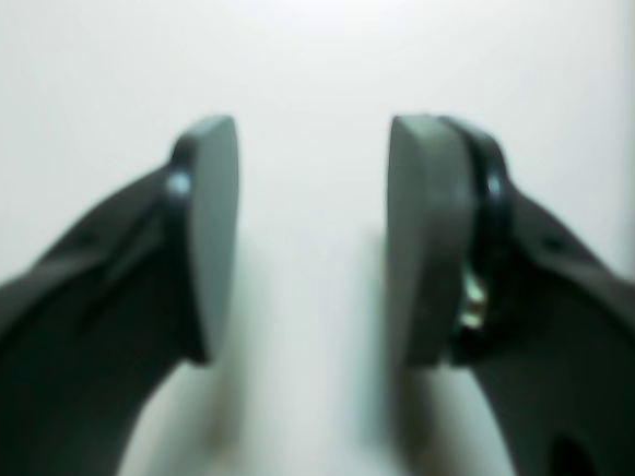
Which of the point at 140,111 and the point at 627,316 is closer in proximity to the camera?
the point at 627,316

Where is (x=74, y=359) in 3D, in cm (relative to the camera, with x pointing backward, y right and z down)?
(-7.1, -2.8, 1.4)

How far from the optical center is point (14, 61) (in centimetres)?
14.9

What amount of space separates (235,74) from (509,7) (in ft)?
0.226

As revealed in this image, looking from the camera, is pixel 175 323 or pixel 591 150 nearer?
pixel 175 323

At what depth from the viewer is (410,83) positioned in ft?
0.465

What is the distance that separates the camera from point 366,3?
0.141 metres

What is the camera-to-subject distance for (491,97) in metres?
0.140

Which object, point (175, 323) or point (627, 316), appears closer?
point (627, 316)

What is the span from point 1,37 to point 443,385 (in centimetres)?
14.2

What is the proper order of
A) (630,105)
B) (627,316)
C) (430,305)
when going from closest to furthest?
(627,316) → (430,305) → (630,105)

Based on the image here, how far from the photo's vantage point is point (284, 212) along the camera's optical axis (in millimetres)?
147

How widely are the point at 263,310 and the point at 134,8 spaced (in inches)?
3.26

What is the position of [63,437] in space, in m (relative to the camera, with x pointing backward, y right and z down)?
(-0.071, -0.029, 0.023)

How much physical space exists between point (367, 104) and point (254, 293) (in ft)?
0.178

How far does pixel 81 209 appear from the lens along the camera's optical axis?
151 mm

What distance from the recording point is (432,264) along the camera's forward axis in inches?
3.35

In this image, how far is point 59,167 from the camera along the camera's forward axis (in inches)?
5.93

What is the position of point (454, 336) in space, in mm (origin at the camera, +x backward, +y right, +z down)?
(-93, 21, 15)

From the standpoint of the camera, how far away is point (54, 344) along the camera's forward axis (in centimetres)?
6.7

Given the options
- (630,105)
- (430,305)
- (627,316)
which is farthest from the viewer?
(630,105)

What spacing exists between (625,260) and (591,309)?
0.083m

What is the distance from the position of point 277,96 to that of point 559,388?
0.315 feet
